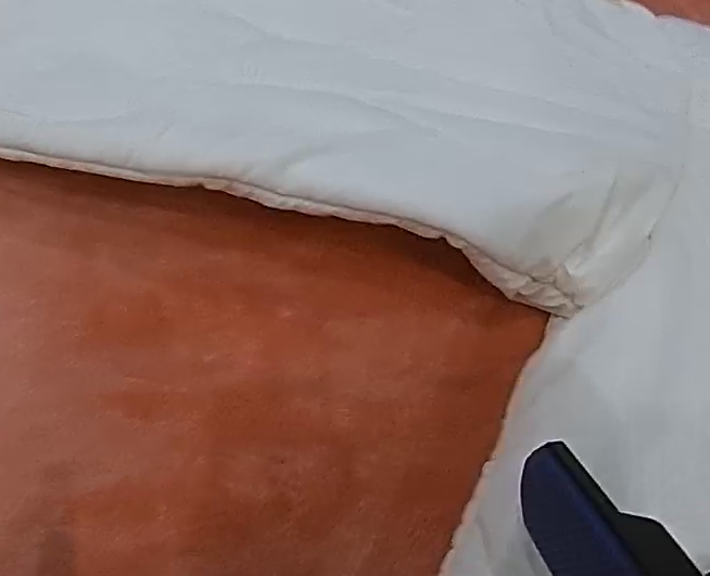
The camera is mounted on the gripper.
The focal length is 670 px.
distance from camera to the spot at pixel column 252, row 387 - 6.3 in
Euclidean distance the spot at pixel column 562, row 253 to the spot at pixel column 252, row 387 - 3.7 in
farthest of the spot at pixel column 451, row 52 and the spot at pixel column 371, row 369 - The spot at pixel column 451, row 52
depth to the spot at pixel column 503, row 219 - 7.0 in
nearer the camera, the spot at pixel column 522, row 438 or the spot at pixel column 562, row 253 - The spot at pixel column 522, row 438
